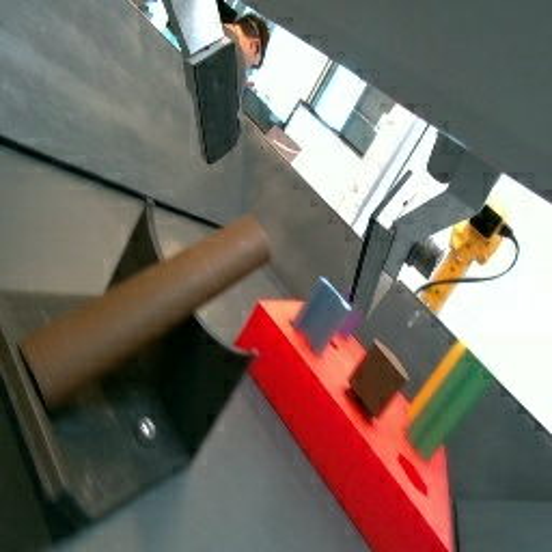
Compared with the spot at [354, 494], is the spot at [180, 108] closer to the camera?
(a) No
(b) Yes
a

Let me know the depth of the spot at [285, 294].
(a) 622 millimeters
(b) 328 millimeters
a

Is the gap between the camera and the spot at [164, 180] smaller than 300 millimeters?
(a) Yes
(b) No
b

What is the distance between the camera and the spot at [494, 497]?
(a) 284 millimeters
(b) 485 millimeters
b

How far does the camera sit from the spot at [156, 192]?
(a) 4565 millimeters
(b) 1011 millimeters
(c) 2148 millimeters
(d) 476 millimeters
d

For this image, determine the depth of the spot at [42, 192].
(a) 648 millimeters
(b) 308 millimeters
b

